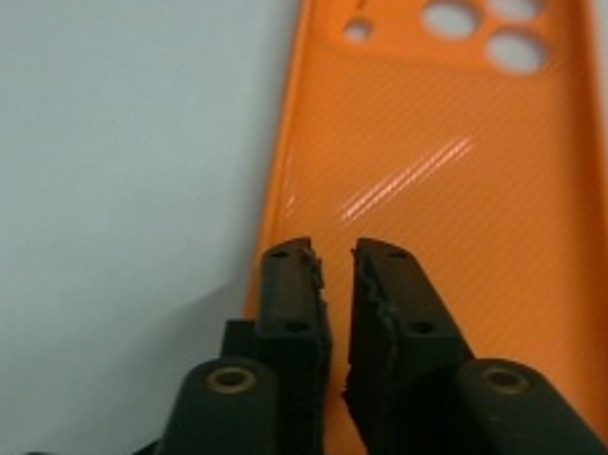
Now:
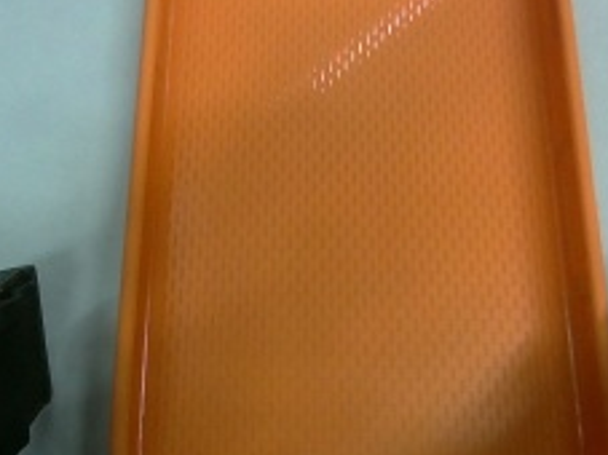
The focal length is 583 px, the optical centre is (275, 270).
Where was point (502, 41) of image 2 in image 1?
[549, 135]
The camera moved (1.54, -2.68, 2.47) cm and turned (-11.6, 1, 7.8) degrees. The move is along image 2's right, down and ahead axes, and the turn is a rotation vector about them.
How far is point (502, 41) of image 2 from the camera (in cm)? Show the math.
Match in image 1: (549, 135)
Lens distortion: small
With the camera's turn undone = (549, 135) rotated by (11.6, -1, -7.8) degrees = (527, -35)
Parallax in y = -35 - 41 = -76 px
Pixels from centre = -35 - 270 = -305 px
Depth = (focal length · move down - pixels from centre · move ahead) / parallax = (583 · (-2.68) - (-305) · 2.47) / (-76) = (-1562.44 - (-753.35)) / (-76) = -809.09 / (-76) = 10.6 cm
